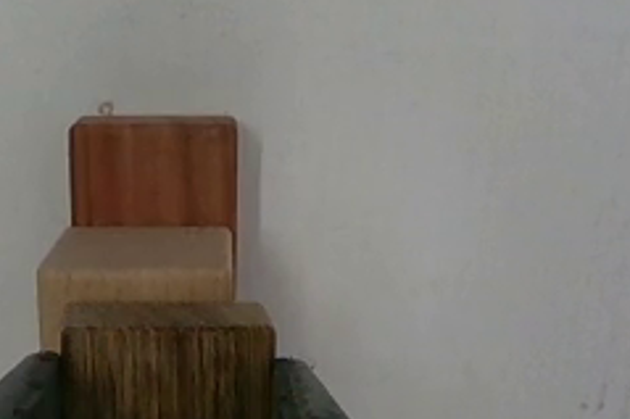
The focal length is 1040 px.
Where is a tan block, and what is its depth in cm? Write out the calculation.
Pixel: (96, 264)
Opposite edges: (38, 288), (233, 288)
Span in pixels = 233 - 38 = 195 px
True span ≈ 2.9 cm
Distance = focal length * true span / span in pixels = 1040 * 2.9 / 195 = 15.5 cm
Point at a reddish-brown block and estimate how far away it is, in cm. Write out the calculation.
Pixel: (143, 172)
Opposite edges: (72, 173), (235, 173)
Span in pixels = 235 - 72 = 163 px
True span ≈ 2.9 cm
Distance = focal length * true span / span in pixels = 1040 * 2.9 / 163 = 18.5 cm
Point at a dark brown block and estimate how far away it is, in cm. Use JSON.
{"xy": [167, 378], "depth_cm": 14.2}
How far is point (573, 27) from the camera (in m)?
0.19
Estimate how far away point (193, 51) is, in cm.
19.1
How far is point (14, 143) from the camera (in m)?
0.20
